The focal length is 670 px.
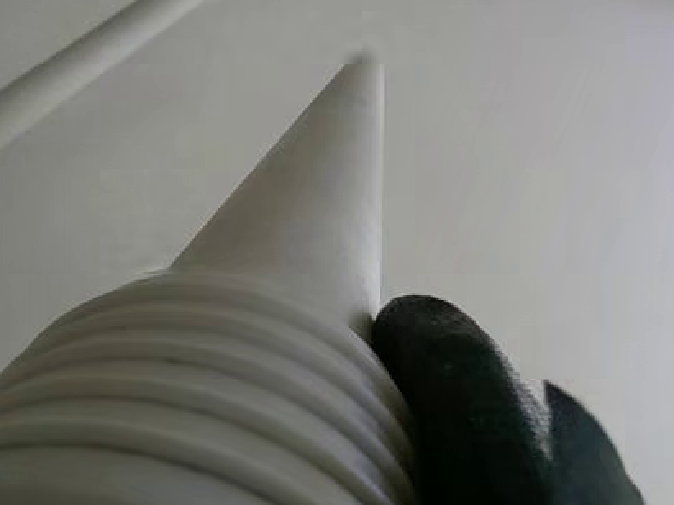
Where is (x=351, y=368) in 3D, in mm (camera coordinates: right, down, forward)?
(2, 13, 76)

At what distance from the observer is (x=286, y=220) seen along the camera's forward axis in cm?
10.5

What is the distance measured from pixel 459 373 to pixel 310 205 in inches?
1.82

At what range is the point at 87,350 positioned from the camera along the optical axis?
0.243 ft

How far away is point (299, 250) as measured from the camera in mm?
97

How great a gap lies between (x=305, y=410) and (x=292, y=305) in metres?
0.012

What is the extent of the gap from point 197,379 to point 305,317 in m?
0.015

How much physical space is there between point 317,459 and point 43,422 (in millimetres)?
28

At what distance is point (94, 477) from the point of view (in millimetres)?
60

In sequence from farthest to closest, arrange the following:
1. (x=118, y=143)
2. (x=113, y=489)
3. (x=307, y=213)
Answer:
(x=118, y=143) > (x=307, y=213) > (x=113, y=489)

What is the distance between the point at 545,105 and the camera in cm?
85.9

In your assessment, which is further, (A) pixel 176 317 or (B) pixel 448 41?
(B) pixel 448 41

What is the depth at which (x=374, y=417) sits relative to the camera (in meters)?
0.075

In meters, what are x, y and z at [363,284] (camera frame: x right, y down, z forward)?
(0.004, 0.005, 0.101)

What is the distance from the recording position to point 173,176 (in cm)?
77.8

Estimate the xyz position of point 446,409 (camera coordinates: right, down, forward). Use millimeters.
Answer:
(12, 17, 74)

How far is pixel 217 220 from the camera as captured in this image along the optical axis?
112mm

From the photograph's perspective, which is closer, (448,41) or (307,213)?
(307,213)

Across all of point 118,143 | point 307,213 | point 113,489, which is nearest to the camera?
point 113,489

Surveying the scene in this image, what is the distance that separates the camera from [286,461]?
0.221ft

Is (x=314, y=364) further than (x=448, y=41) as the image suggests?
No

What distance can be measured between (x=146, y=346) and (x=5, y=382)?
0.065 feet
